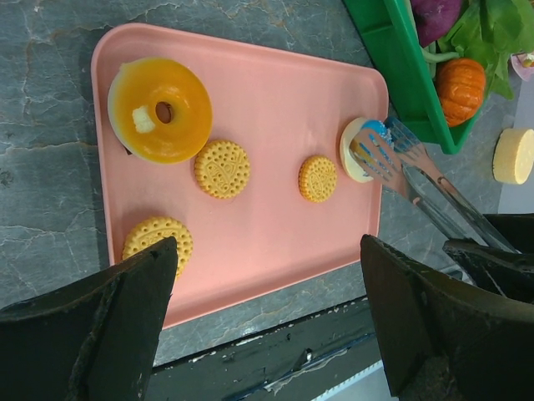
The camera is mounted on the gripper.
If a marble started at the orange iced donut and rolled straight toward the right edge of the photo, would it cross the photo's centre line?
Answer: Yes
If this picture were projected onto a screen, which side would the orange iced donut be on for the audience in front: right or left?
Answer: Left
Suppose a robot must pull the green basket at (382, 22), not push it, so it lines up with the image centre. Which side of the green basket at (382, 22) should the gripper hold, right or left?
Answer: Left
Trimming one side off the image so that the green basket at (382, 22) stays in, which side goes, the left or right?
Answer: Left
